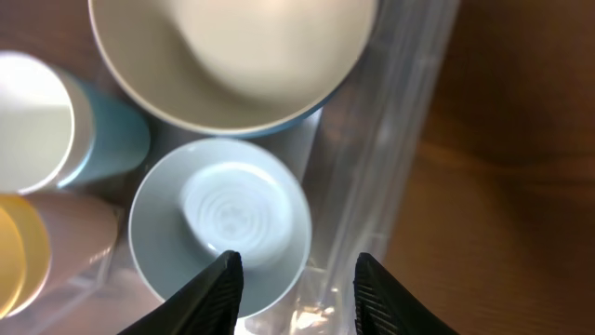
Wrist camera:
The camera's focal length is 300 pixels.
I'd like the distance from the camera to the pale blue bowl at (220,219).
Roughly 24.8 cm.
I'd like the distance from the camera to the large cream bowl at (232,56).
Roughly 23.9 cm.
I'd like the distance from the camera to the white-topped cup at (33,121).
Roughly 17.2 cm.
